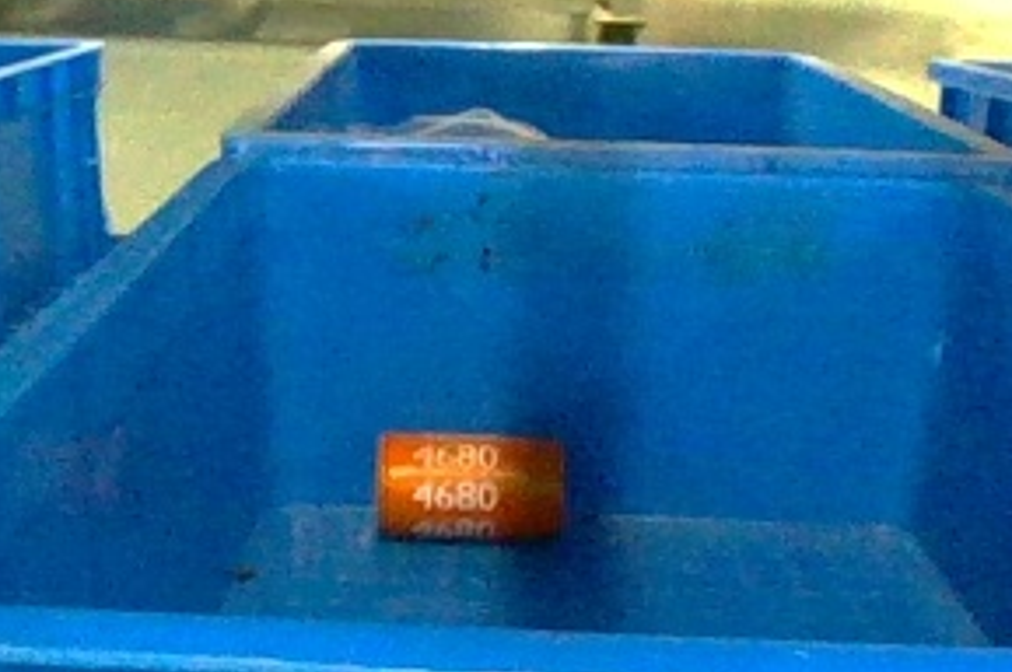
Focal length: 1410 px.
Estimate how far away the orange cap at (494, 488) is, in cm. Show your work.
Physical size: about 7.9 cm
Edges: (375, 484), (564, 491)
Size in the image = sqrt((564 - 375)^2 + (491 - 484)^2) = 189 px
Distance from the camera = focal length * physical size / size in the image = 1410 * 7.9 / 189 = 58.9 cm
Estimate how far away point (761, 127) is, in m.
1.018
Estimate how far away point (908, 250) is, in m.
0.583
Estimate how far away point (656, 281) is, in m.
0.591
